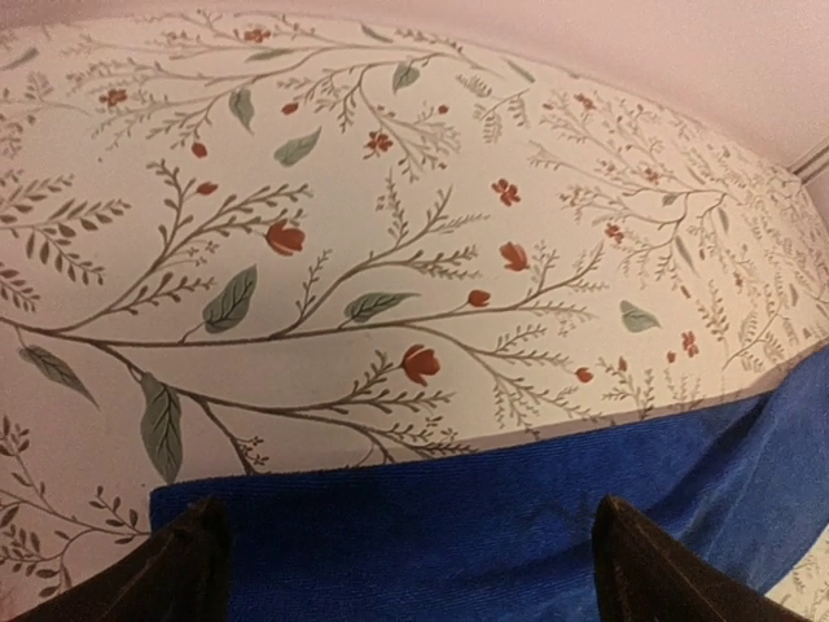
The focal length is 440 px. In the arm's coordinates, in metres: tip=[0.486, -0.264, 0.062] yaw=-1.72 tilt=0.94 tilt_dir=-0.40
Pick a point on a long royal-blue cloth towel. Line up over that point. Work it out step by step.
Long royal-blue cloth towel: pixel (479, 537)
Spot straight below the gripper: (366, 520)
Gap right in the image ≈ 0.041 m
Gap up in the image ≈ -0.007 m
Image right, in the arm's axes = (cos(yaw), sin(yaw)) = (cos(-1.72), sin(-1.72)) = (-0.149, -0.989)
Image up, in the arm's axes = (-sin(yaw), cos(yaw)) = (0.989, -0.149)
Move = gap right * image right + gap up * image up = 0.041 * (-0.149, -0.989) + (-0.007) * (0.989, -0.149) = (-0.013, -0.040) m
Target = tip + move = (0.486, -0.264) + (-0.013, -0.040) = (0.473, -0.304) m
Distance to move = sqrt((-0.013)^2 + (-0.040)^2) = 0.042 m
Lined up before moving (within 0.02 m)? 0.042 >= 0.02, so no
